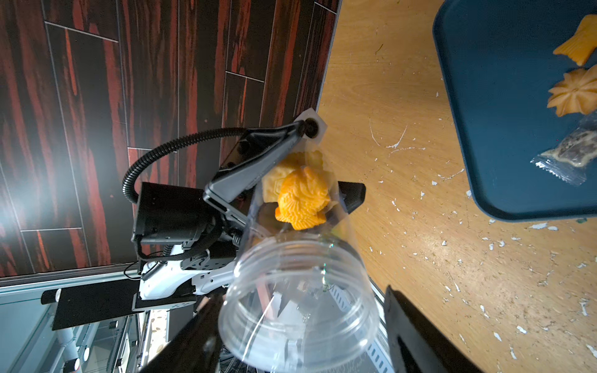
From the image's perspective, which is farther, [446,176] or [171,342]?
[446,176]

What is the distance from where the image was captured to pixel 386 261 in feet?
1.328

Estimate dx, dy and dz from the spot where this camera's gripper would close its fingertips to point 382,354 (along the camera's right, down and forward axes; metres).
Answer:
(0.155, 0.254, 0.306)

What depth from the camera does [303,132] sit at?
0.442 feet

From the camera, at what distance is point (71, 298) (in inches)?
25.16

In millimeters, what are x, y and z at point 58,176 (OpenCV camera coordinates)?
(-607, -19, 519)

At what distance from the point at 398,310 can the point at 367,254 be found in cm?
38.9

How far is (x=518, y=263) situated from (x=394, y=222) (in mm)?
171

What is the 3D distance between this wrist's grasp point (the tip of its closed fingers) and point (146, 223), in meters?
0.168

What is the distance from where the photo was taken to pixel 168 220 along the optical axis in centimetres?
19.7

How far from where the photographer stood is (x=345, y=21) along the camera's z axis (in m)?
0.531

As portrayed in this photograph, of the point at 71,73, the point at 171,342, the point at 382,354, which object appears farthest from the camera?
the point at 71,73

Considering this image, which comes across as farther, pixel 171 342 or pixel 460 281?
pixel 460 281

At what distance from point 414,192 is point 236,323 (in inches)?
13.99

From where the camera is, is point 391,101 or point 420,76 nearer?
point 420,76

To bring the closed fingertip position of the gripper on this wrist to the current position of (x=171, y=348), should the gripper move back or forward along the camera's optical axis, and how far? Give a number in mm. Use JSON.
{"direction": "back", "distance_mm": 29}

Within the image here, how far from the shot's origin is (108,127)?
52.1cm

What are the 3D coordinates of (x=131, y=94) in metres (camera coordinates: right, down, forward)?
(-0.421, -0.207, 0.514)

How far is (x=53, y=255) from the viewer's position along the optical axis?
58.3 centimetres

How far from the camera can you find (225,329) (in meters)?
0.080

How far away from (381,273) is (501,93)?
1.069ft

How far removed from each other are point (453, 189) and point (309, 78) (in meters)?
0.535

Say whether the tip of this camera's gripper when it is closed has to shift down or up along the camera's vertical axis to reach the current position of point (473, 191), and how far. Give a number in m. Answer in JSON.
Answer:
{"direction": "up", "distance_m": 0.042}

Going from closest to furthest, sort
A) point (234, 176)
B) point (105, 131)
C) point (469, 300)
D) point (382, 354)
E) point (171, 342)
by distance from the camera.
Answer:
point (171, 342) → point (234, 176) → point (469, 300) → point (382, 354) → point (105, 131)

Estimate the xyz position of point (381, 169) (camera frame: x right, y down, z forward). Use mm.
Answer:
(160, -29, 421)

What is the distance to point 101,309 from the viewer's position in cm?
68.3

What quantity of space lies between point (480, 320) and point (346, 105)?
1.459 feet
